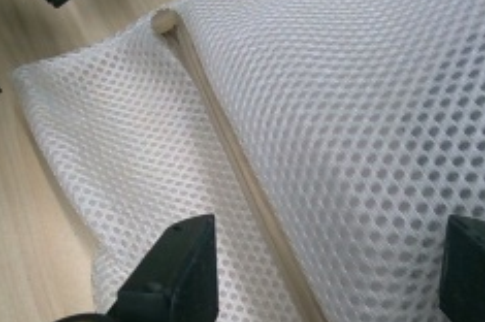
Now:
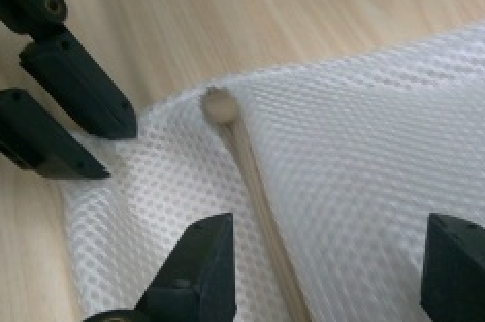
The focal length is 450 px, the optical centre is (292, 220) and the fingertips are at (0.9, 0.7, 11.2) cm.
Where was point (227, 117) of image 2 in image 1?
[168, 25]
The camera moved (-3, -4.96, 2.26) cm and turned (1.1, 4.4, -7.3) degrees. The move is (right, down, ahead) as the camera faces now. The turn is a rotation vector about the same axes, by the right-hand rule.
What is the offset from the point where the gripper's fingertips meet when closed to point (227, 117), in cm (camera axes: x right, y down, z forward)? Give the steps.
In image 1: (168, 25)
Lens distortion: small
With the camera's turn undone = (168, 25) rotated by (-1.1, -4.4, 7.3) degrees = (157, 14)
Disparity in y = 14 - 117 = -103 px
Pixels from centre = 14 - 220 = -206 px
Depth = (focal length * move down - pixels from centre * move ahead) / disparity = (450 * (-4.96) - (-206) * 2.26) / (-103) = (-2232 - (-465.56)) / (-103) = -1766.44 / (-103) = 17.1 cm
Right of the camera = (x - centre x) * depth / focal length = (227 - 292) * 17.1 / 450 = -2.5 cm
Down from the camera = (y - centre y) * depth / focal length = (117 - 220) * 17.1 / 450 = -3.9 cm
From the fingertips = (right, down, depth) - fingertips = (-2.5, -3.9, 17.1) - (0.9, 0.7, 11.2) = (-3.4, -4.6, 5.9) cm
Would the fingertips close on that exact spot? no
